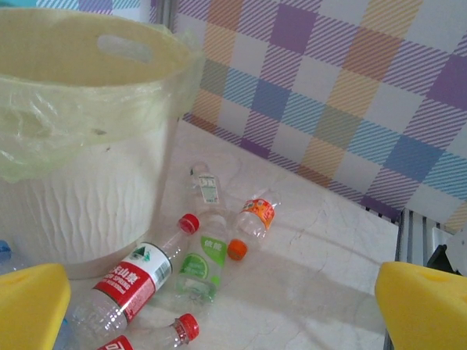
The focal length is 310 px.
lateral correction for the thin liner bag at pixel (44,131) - Left.
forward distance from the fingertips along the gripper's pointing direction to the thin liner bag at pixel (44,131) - 0.18 meters.
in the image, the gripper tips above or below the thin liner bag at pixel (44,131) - Below.
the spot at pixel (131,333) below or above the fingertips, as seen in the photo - Below.
